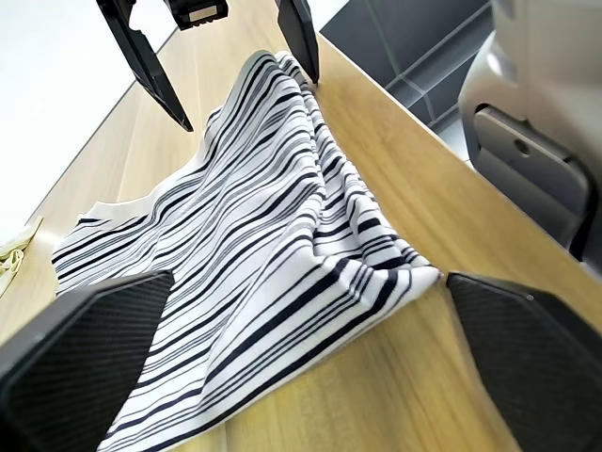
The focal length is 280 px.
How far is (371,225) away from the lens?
0.116m

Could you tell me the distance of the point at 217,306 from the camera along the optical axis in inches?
6.09

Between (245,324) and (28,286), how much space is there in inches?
19.92

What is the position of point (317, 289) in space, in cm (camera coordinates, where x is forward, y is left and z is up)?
(11.1, -0.4, -1.7)

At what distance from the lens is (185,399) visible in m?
0.138

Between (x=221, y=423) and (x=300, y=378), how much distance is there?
0.144 feet

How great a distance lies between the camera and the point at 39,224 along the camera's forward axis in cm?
58.7

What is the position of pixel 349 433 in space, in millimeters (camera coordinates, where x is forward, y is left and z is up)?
(96, -14, -62)

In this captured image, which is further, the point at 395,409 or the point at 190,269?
the point at 190,269

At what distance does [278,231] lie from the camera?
0.150 meters

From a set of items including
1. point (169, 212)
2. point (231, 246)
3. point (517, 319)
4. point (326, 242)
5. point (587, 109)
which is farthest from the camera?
point (169, 212)

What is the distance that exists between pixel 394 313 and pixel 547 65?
9.3cm

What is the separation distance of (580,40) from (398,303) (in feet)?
0.299

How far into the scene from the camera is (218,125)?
0.229m

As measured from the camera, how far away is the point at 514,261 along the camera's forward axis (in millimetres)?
90

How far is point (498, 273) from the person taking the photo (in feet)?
0.298

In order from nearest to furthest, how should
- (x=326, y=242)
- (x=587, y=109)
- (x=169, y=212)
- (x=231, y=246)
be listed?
(x=587, y=109), (x=326, y=242), (x=231, y=246), (x=169, y=212)

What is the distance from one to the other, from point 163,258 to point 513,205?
0.692ft

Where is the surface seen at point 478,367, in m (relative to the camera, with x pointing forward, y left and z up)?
(0.082, -0.049, -0.035)

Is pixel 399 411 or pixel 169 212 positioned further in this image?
pixel 169 212

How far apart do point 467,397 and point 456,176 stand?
0.257ft

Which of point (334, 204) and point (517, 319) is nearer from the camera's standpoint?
point (517, 319)

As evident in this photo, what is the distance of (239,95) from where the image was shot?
0.694ft
